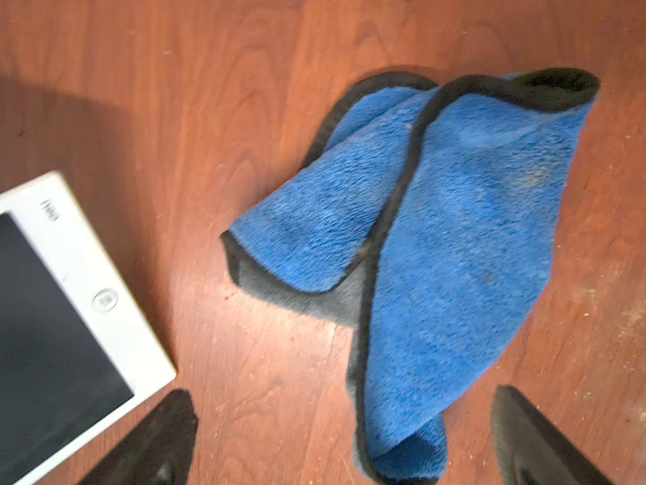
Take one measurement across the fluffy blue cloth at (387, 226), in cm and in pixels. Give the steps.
Actual size: about 13.5 cm
Edges: (294, 176), (532, 305)
Size in pixels = sqrt((532 - 294)^2 + (305 - 176)^2) = 271 px
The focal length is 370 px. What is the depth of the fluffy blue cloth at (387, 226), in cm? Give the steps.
Depth = focal length * actual size / size in pixels = 370 * 13.5 / 271 = 18.4 cm
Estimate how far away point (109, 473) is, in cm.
6.7
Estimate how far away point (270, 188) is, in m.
0.23
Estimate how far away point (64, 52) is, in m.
0.24
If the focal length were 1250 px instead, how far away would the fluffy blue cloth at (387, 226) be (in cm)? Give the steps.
Depth = focal length * actual size / size in pixels = 1250 * 13.5 / 271 = 62.3 cm
